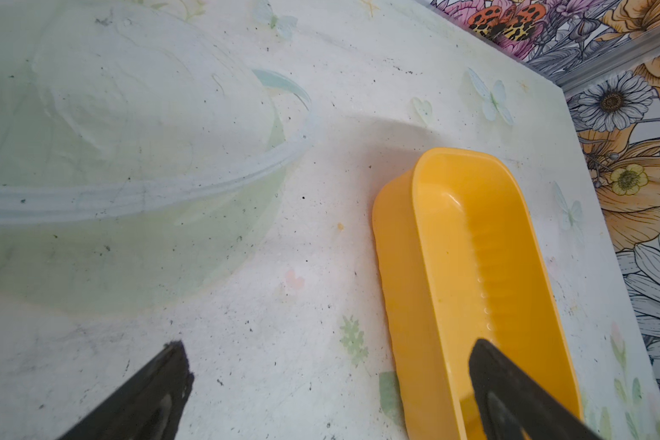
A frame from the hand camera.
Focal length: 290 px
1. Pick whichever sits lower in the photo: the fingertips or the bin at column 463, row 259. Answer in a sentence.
In the photo, the fingertips appear lower than the bin at column 463, row 259.
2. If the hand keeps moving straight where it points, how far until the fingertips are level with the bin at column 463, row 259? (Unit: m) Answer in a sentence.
Depth-wise, along the approach, the bin at column 463, row 259 lies in front of the fingers by 0.192 metres.
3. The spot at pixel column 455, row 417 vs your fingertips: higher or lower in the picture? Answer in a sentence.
In the picture, the spot at pixel column 455, row 417 appears lower than the fingertips.
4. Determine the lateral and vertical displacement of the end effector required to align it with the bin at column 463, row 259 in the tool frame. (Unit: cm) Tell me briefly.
It's 14.8 centimetres to the right and 11.2 centimetres down.
